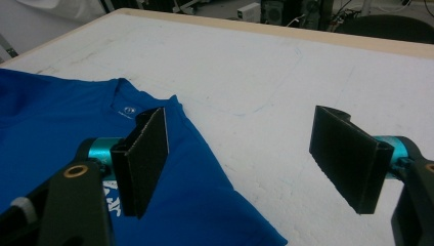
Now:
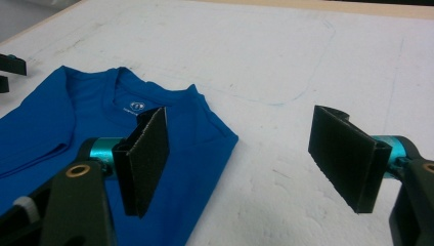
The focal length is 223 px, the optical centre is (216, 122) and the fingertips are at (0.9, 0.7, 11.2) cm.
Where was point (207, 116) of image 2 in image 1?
[182, 121]
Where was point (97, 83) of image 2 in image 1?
[100, 90]
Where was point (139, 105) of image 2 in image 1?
[131, 109]
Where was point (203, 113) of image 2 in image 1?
[179, 118]
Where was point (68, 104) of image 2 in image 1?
[73, 107]
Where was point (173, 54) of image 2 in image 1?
[166, 69]
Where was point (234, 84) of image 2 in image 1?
[210, 97]
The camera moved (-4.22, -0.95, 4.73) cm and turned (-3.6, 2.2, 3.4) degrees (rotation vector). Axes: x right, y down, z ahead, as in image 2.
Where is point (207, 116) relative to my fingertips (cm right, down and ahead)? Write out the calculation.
Same point in image 1: (182, 121)
Lens distortion: small
Corrected for the turn = (182, 121) rotated by (3.6, -2.2, -3.4) degrees = (173, 109)
Parallax in x = 173 - 207 = -34 px
Pixels from centre = 173 - 216 = -43 px
Depth = (focal length · move right - pixels from centre · move ahead) / parallax = (223 · (-4.22) - (-43) · 4.73) / (-34) = (-941.06 - (-203.39)) / (-34) = -737.67 / (-34) = 21.7 cm
Right of the camera = (x - centre x) · depth / focal length = (207 - 216) · 21.7 / 223 = -0.9 cm
Down from the camera = (y - centre y) · depth / focal length = (116 - 122) · 21.7 / 223 = -0.6 cm
From the fingertips = (right, down, depth) - fingertips = (-0.9, -0.6, 21.7) - (0.9, 0.7, 11.2) = (-1.8, -1.3, 10.5) cm
Between the fingers? no
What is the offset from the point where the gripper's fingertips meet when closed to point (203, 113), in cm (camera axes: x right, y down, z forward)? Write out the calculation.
Same point in image 1: (179, 118)
Lens distortion: small
Corrected for the turn = (179, 118) rotated by (3.6, -2.2, -3.4) degrees = (169, 106)
Parallax in x = 169 - 203 = -34 px
Pixels from centre = 169 - 216 = -47 px
Depth = (focal length · move right - pixels from centre · move ahead) / parallax = (223 · (-4.22) - (-47) · 4.73) / (-34) = (-941.06 - (-222.31)) / (-34) = -718.75 / (-34) = 21.1 cm
Right of the camera = (x - centre x) · depth / focal length = (203 - 216) · 21.1 / 223 = -1.2 cm
Down from the camera = (y - centre y) · depth / focal length = (113 - 122) · 21.1 / 223 = -0.9 cm
From the fingertips = (right, down, depth) - fingertips = (-1.2, -0.9, 21.1) - (0.9, 0.7, 11.2) = (-2.1, -1.6, 9.9) cm
Between the fingers? no
